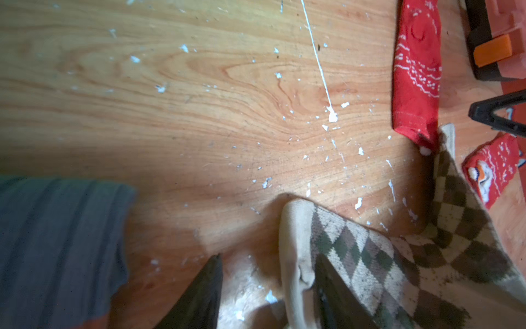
> Along the gripper's pointing direction, would the red sock @ (417, 74) lie beyond a 100 mm advance?
yep
> Which side would I find the red sock @ (417, 74) on relative to my fingers, left or right?
right
